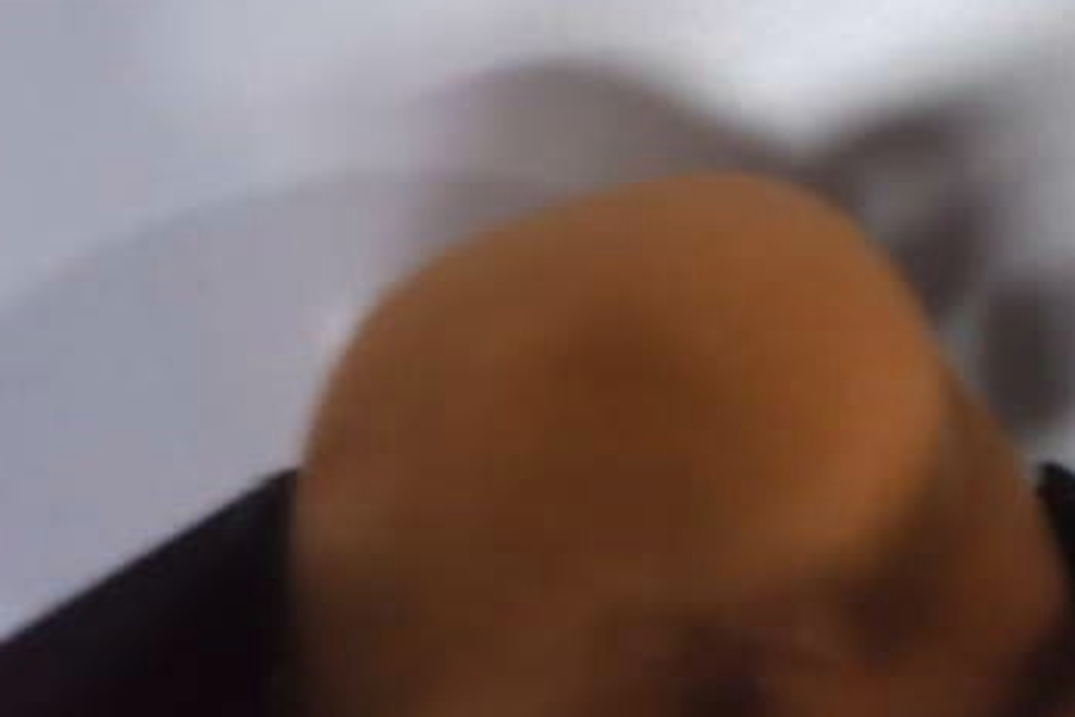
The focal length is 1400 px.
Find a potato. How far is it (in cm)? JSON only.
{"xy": [687, 666], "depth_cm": 9.2}
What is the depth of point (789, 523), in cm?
9.5
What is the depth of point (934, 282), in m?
0.152
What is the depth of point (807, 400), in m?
0.098
